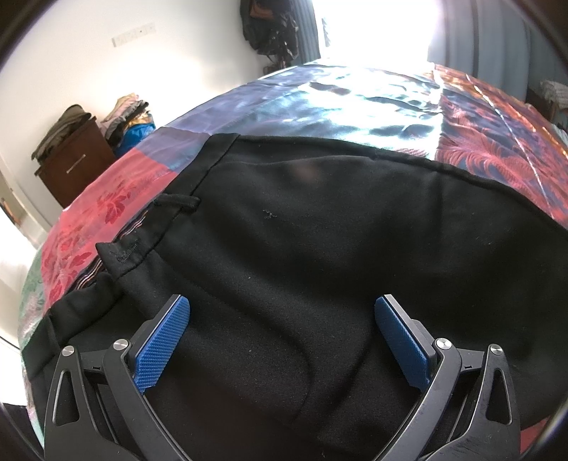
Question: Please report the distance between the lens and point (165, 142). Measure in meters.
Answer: approximately 0.282 m

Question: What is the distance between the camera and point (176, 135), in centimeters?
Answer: approximately 29.1 cm

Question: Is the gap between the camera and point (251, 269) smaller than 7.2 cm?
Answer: nope

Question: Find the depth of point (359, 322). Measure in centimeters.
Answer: approximately 9.4 cm

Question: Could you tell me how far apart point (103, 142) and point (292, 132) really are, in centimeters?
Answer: approximately 104.6 cm

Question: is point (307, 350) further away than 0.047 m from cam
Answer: yep

